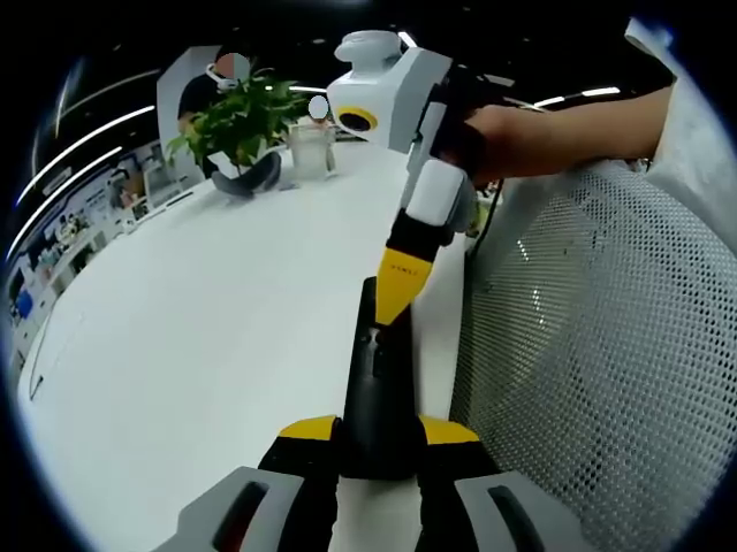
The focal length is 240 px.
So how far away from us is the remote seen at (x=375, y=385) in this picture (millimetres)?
around 123 mm
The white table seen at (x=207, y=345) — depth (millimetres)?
around 163 mm
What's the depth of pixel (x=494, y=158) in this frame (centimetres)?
around 13.0 cm
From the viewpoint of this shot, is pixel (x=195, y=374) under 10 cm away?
no
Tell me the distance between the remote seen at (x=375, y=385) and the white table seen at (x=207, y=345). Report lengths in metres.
around 0.147 m
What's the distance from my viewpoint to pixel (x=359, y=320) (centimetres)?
around 16.4 cm
